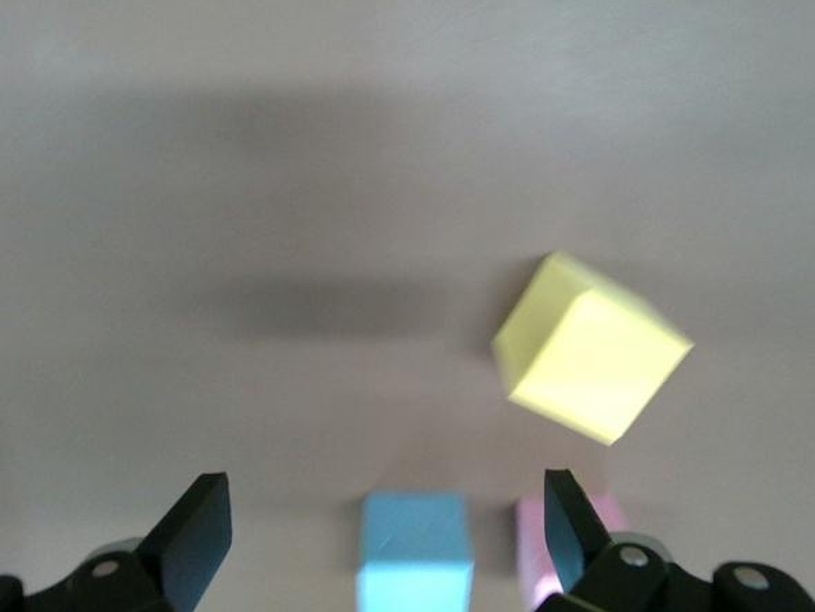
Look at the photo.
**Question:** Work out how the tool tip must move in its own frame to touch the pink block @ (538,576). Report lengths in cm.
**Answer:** 8cm to the right, 12cm down and 12cm forward, relative to the hand.

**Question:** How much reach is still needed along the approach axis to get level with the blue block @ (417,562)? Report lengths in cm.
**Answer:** 12cm in the pointing direction.

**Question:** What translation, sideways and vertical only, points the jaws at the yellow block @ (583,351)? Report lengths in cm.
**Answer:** 9cm to the right and 2cm up.

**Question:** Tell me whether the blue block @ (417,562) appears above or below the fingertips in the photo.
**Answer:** In the photo, the blue block @ (417,562) is below the fingertips.

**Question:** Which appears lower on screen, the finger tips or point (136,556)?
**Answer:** Point (136,556) is lower in the frame.

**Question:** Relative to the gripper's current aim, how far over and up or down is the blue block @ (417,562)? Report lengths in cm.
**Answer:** Shift it 1cm to the right and 11cm down.

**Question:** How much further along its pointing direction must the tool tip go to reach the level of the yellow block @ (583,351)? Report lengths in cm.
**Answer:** I'd say 9cm.

